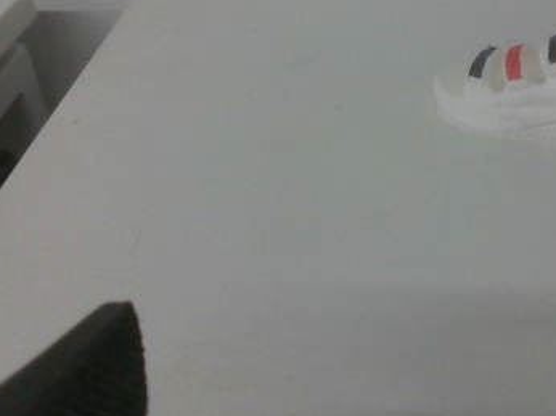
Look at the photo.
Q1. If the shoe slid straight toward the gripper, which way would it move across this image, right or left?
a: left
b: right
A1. a

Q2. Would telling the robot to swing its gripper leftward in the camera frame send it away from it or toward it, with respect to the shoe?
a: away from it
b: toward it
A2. a

